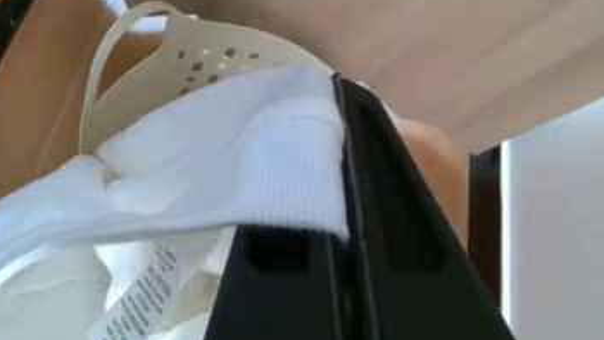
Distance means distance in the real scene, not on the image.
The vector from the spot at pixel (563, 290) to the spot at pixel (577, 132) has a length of 30.5 centimeters.
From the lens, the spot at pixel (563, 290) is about 107.6 centimeters away.
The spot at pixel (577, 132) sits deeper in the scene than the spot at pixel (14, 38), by 24.3 centimeters.
